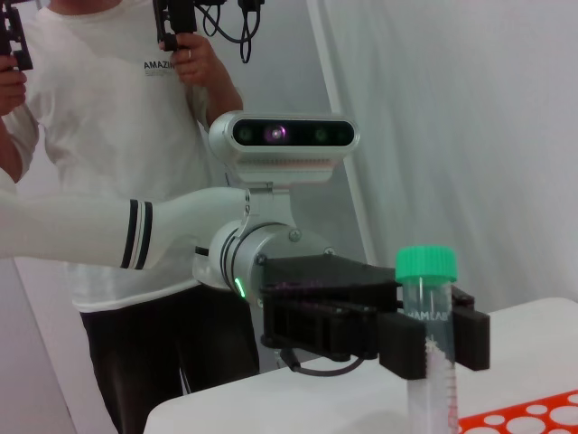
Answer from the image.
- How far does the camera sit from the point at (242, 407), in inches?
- 23.5 inches
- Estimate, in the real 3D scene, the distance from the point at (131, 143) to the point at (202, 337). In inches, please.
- 15.0 inches
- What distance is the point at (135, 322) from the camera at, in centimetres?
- 98.1 centimetres
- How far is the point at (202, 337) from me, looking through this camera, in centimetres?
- 103.3 centimetres
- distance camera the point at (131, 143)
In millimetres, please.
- 941 millimetres
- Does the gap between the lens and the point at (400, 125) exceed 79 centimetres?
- Yep
